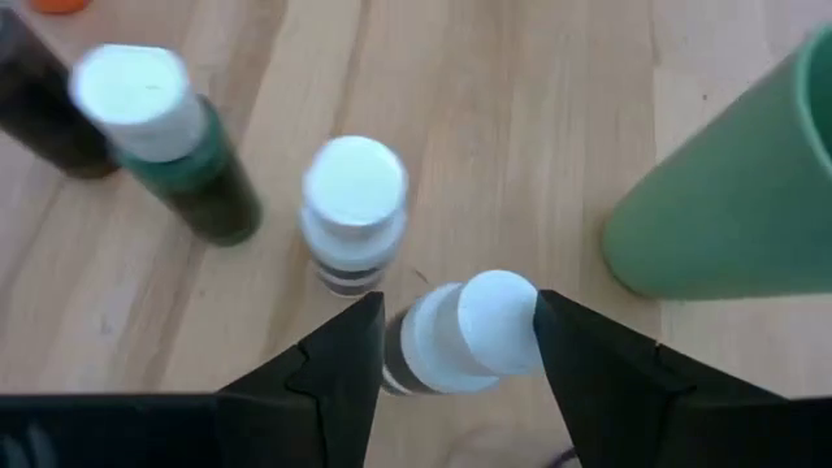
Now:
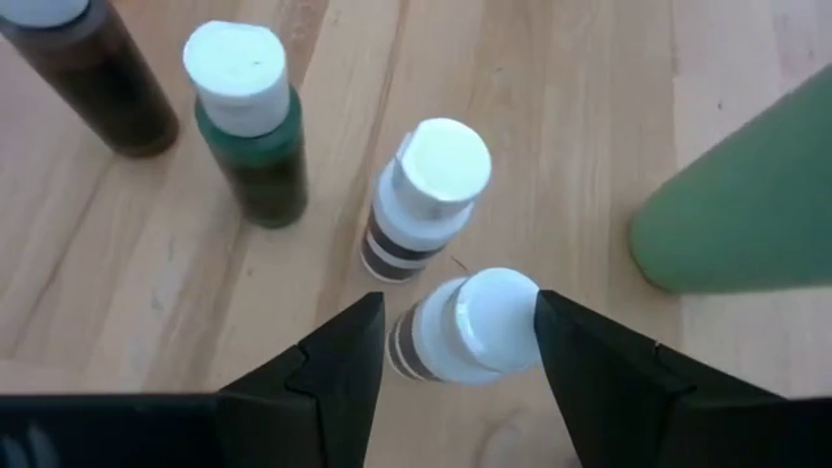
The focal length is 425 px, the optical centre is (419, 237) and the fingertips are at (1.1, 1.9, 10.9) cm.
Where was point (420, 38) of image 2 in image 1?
[382, 44]
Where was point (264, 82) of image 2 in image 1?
[162, 107]
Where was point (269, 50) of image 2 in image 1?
[166, 72]
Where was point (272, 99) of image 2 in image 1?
[175, 123]
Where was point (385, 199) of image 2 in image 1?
[307, 222]
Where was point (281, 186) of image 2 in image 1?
[217, 207]
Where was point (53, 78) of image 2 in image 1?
out of view
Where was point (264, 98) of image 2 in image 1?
[165, 123]
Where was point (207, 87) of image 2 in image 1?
[103, 115]
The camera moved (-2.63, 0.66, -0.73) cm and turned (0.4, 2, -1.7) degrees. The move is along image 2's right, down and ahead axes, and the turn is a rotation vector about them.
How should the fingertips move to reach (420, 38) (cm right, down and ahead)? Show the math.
In image 1: (382, 44)
Lens distortion: small
Corrected for the turn = (382, 44) rotated by (-0.4, -2, 1.7) degrees = (373, 46)
Disparity in x = 373 - 420 = -47 px
Pixels from centre = 373 - 419 = -46 px
Depth = (focal length × move right - pixels from centre × move ahead) / disparity = (425 × (-2.63) - (-46) × (-0.73)) / (-47) = (-1117.75 - 33.58) / (-47) = -1151.33 / (-47) = 24.5 cm
Right of the camera = (x - centre x) × depth / focal length = (420 - 419) × 24.5 / 425 = 0.1 cm
Down from the camera = (y - centre y) × depth / focal length = (38 - 237) × 24.5 / 425 = -11.5 cm
From the fingertips = (right, down, depth) - fingertips = (0.1, -11.5, 24.5) - (1.1, 1.9, 10.9) = (-1.0, -13.4, 13.6) cm
Would the fingertips close on that exact spot? no
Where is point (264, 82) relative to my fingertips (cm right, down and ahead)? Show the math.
In image 1: (162, 107)
Lens distortion: small
Corrected for the turn = (162, 107) rotated by (-0.4, -2, 1.7) degrees = (146, 99)
Disparity in x = 146 - 264 = -118 px
Pixels from centre = 146 - 419 = -273 px
Depth = (focal length × move right - pixels from centre × move ahead) / disparity = (425 × (-2.63) - (-273) × (-0.73)) / (-118) = (-1117.75 - 199.29) / (-118) = -1317.04 / (-118) = 11.2 cm
Right of the camera = (x - centre x) × depth / focal length = (264 - 419) × 11.2 / 425 = -4.1 cm
Down from the camera = (y - centre y) × depth / focal length = (82 - 237) × 11.2 / 425 = -4.1 cm
From the fingertips = (right, down, depth) - fingertips = (-4.1, -4.1, 11.2) - (1.1, 1.9, 10.9) = (-5.2, -6.0, 0.3) cm
Would the fingertips close on that exact spot? no
